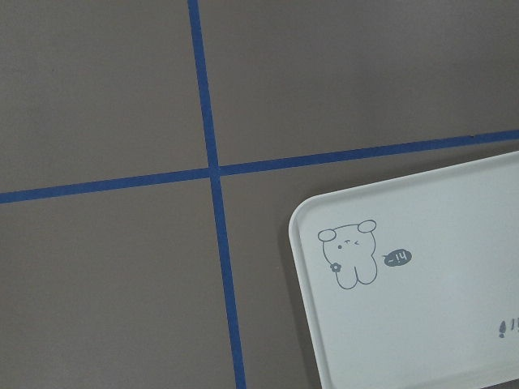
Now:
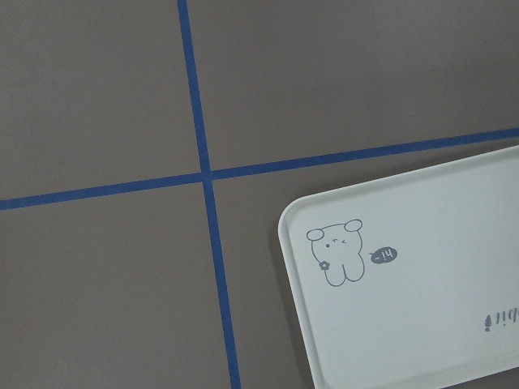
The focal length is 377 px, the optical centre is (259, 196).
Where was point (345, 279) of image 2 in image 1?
[357, 282]
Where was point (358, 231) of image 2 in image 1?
[371, 232]
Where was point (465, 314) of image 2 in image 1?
[480, 320]
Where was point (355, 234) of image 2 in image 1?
[368, 235]
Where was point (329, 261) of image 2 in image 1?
[341, 263]
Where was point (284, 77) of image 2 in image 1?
[297, 68]
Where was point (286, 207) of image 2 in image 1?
[298, 207]
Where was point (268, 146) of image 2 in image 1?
[280, 141]
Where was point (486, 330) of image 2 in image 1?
[501, 336]
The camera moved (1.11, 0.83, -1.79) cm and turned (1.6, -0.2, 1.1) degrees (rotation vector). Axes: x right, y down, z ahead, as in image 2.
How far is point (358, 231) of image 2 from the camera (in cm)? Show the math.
Match in image 1: (371, 232)
Lens distortion: small
With the camera's turn undone = (371, 232) rotated by (-1.6, 0.2, -1.1) degrees = (374, 241)
Shift in x = 374 - 358 = 16 px
Pixels from centre = 374 - 259 = 115 px
Depth = (focal length · move right - pixels from centre · move ahead) / shift = (377 · 1.11 - 115 · (-1.79)) / 16 = (418.47 - (-205.85)) / 16 = 624.32 / 16 = 39.0 cm
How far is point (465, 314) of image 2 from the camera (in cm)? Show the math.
Match in image 1: (480, 320)
Lens distortion: small
With the camera's turn undone = (480, 320) rotated by (-1.6, 0.2, -1.1) degrees = (486, 328)
Shift in x = 486 - 465 = 21 px
Pixels from centre = 486 - 259 = 227 px
Depth = (focal length · move right - pixels from centre · move ahead) / shift = (377 · 1.11 - 227 · (-1.79)) / 21 = (418.47 - (-406.33)) / 21 = 824.8 / 21 = 39.3 cm
